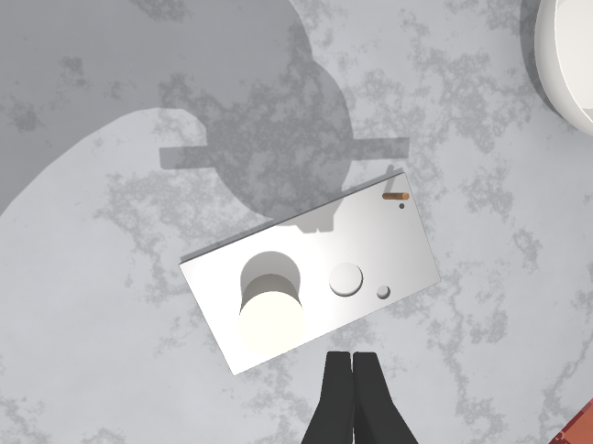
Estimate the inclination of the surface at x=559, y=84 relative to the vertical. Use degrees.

about 5 deg

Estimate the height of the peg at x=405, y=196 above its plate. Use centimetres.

about 4 centimetres

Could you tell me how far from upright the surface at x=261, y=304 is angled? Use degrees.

about 90 deg

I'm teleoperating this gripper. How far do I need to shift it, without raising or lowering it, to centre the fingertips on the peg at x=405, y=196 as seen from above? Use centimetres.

about 10 centimetres

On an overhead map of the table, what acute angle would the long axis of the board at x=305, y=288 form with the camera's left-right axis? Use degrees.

about 22 deg

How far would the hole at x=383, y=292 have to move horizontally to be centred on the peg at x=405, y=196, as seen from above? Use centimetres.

about 8 centimetres

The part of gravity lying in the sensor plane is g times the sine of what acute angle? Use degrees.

about 7 deg

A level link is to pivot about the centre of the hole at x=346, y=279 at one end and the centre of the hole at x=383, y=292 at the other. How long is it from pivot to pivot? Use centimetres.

about 4 centimetres

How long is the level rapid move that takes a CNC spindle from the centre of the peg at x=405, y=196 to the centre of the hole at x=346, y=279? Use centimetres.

about 8 centimetres

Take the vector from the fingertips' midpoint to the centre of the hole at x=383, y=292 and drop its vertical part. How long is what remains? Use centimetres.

about 7 centimetres

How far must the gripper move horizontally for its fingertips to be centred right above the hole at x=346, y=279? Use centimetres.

about 3 centimetres

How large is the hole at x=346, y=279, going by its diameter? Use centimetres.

about 3 centimetres

